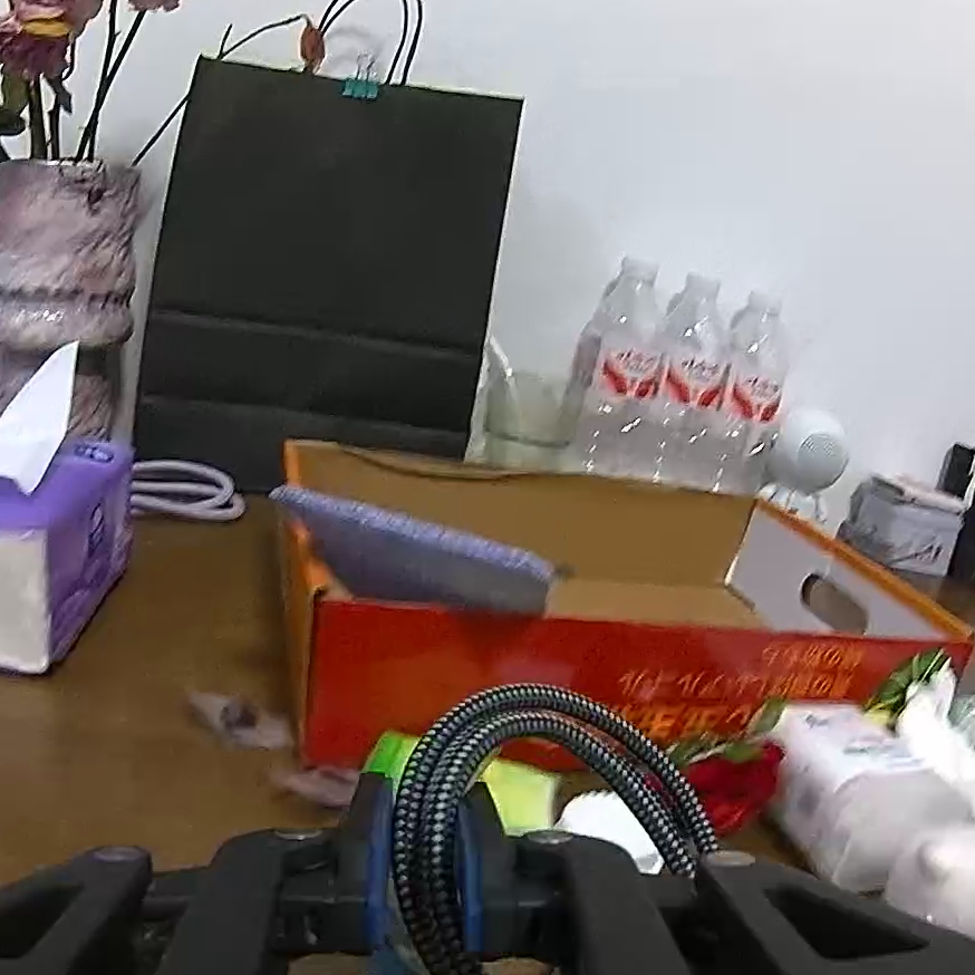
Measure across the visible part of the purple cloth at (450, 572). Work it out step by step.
Actual span ≈ 8.7 cm
Edge pixels: (310, 536), (548, 598)
Span in pixels = √((548 - 310)² + (598 - 536)²) = 246 px
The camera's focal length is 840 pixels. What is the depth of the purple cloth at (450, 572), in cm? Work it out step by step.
Distance = focal length × actual span / span in pixels = 840 × 8.7 / 246 = 29.7 cm
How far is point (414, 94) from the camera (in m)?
0.542
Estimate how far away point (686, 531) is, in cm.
54.8
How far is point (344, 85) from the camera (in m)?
0.537
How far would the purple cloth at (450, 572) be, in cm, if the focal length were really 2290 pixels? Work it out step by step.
Distance = focal length × actual span / span in pixels = 2290 × 8.7 / 246 = 81.0 cm
